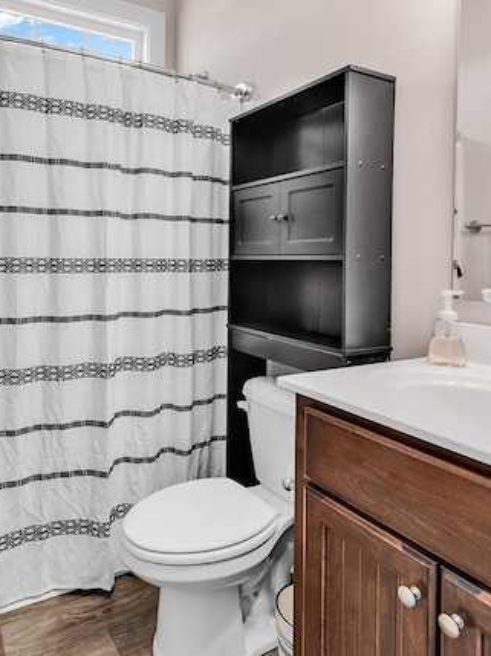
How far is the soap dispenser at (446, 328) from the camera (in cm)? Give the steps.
Edge pixels: (446, 289), (446, 366)
True span ≈ 19.2 cm
Span in pixels = 366 - 289 = 77 px
Focal length ≈ 530 px
Distance from the camera = focal length · true span / span in pixels = 530 · 19.2 / 77 = 132.2 cm
